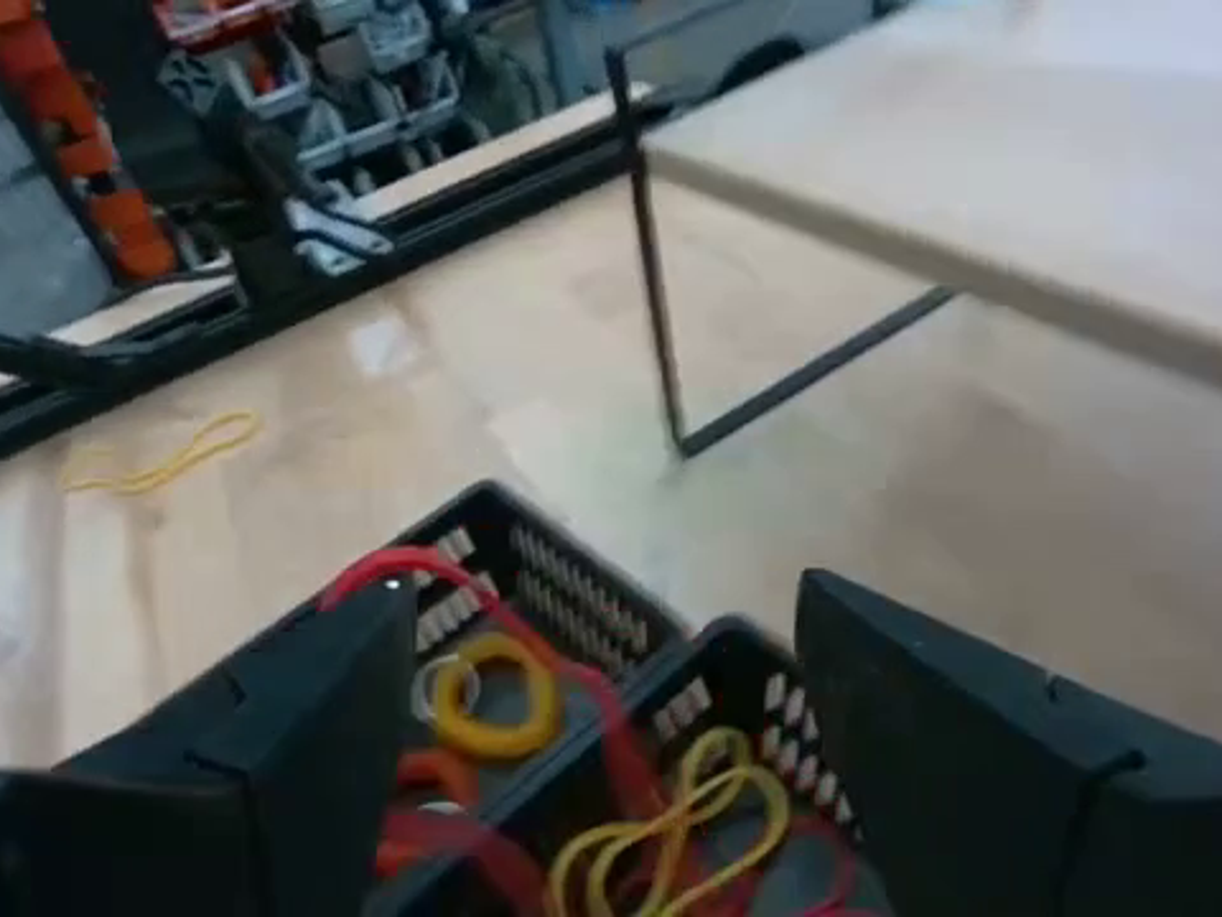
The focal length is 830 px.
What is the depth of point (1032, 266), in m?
0.184
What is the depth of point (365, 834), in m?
0.084
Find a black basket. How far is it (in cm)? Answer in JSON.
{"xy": [726, 683], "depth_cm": 24.7}
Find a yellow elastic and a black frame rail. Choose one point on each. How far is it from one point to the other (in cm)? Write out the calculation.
Yellow elastic: at (482, 739), depth ≈ 28.4 cm
Black frame rail: at (691, 441), depth ≈ 38.6 cm
Gap across the image ≈ 14.0 cm
Depth gap = 38.6 - 28.4 = 10.2 cm
Total distance = √(gap across the image² + depth gap²) = √(14.0² + 10.2²) = 17.3 cm
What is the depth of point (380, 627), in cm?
8.7
